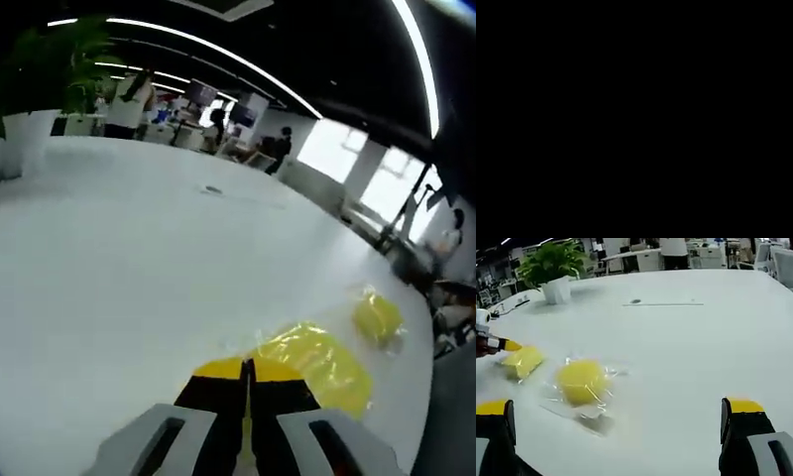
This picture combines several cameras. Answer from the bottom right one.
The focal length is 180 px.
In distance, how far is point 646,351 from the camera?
0.39m

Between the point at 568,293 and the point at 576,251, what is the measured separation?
0.23 m

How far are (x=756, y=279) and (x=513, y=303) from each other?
5.874 feet

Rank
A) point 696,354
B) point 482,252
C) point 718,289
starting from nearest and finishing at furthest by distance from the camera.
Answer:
point 696,354 → point 718,289 → point 482,252

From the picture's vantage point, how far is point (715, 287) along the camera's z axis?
73.5 centimetres

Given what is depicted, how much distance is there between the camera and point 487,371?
379mm

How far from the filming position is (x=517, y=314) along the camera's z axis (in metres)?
0.88

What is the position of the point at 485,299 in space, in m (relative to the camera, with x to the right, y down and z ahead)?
(-4.625, -1.578, 3.776)

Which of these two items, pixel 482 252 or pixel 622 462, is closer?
pixel 622 462

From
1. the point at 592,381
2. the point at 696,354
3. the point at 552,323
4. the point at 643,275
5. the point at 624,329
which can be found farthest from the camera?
the point at 643,275

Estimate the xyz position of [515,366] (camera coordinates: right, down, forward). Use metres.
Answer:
(-0.262, 0.033, 0.328)

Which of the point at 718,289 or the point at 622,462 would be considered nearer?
the point at 622,462

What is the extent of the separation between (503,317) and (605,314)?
80.3 cm

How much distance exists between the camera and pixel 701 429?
0.21 m

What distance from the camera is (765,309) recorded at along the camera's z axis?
46.6 cm

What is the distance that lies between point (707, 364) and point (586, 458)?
261mm

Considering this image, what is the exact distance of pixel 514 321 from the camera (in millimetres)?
757

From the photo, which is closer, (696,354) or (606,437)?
(606,437)

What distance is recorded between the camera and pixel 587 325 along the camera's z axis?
1.846 ft

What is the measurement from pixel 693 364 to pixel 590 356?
229 millimetres

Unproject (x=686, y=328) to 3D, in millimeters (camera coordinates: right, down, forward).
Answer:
(141, -73, 450)

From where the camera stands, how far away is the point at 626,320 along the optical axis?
0.55 metres

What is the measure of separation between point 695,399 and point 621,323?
0.36m
